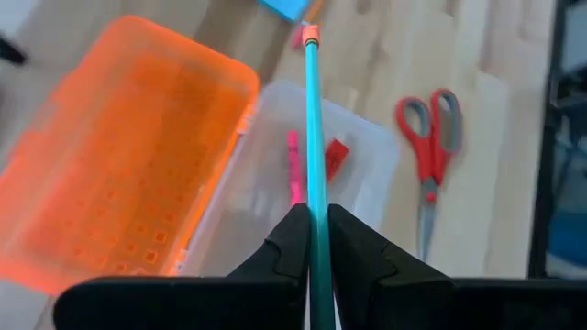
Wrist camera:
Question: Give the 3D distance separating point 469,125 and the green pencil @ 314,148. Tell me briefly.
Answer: It comes to 296 millimetres.

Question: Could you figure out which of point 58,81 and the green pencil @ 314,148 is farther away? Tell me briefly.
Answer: Point 58,81 is deeper.

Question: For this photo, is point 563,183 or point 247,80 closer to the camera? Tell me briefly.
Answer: Point 247,80, it seems.

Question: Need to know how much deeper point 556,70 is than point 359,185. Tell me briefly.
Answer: My estimate is 75 millimetres.

